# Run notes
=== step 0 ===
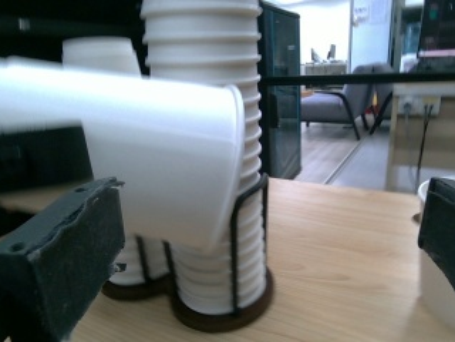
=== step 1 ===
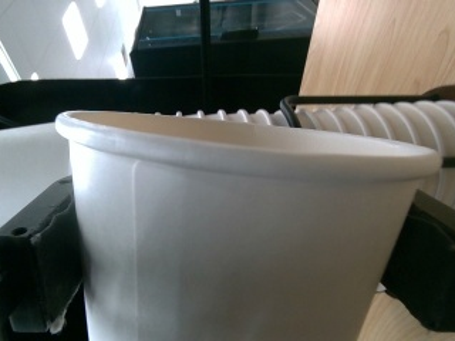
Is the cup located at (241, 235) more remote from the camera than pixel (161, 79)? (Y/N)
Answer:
N
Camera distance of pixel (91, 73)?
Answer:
Around 363.1 cm.
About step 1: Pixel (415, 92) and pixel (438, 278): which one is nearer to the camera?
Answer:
Pretty sure it's pixel (438, 278).
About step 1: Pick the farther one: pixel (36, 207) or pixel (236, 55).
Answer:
That would be pixel (236, 55).
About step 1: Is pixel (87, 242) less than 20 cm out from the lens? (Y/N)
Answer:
Y
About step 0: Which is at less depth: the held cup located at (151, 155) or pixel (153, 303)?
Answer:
the held cup located at (151, 155)
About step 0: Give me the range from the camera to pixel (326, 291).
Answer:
It's 30.6 cm away.
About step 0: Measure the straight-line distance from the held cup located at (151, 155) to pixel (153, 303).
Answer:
Roughly 22.6 cm in a straight line.
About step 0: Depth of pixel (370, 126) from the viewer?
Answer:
Approximately 363.5 cm.
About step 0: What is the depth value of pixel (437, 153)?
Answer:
About 140.4 cm.
